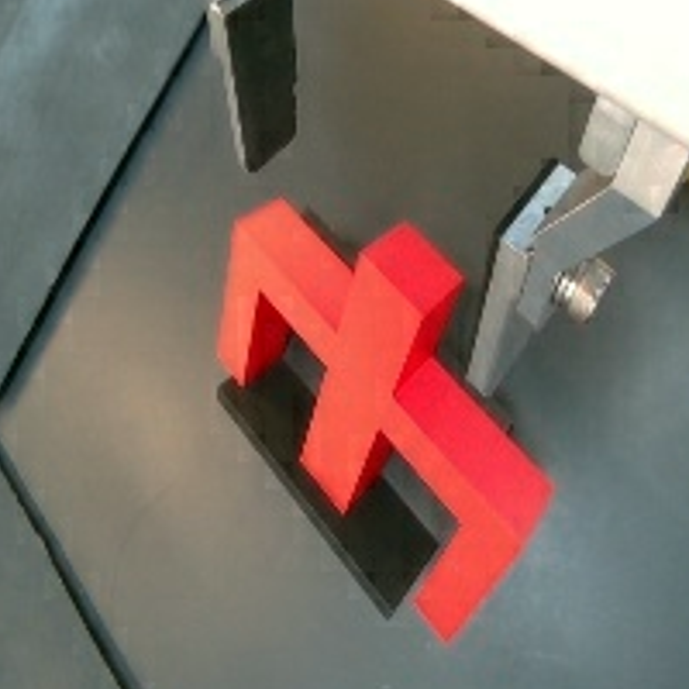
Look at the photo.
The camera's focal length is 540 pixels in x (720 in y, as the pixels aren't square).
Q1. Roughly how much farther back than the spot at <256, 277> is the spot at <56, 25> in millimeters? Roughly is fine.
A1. Roughly 75 mm

